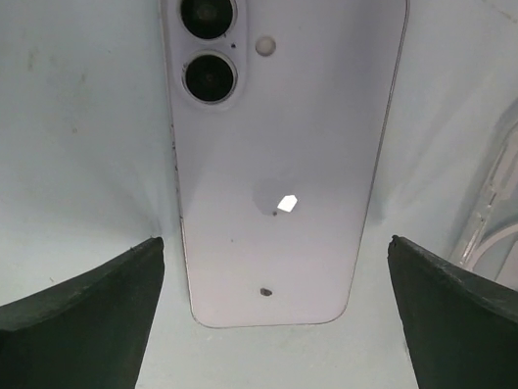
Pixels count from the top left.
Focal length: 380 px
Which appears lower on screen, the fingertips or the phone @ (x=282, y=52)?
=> the fingertips
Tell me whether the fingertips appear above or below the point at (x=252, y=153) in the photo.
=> below
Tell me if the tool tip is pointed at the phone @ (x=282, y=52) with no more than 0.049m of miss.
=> no
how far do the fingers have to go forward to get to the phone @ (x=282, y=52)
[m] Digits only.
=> 0.029
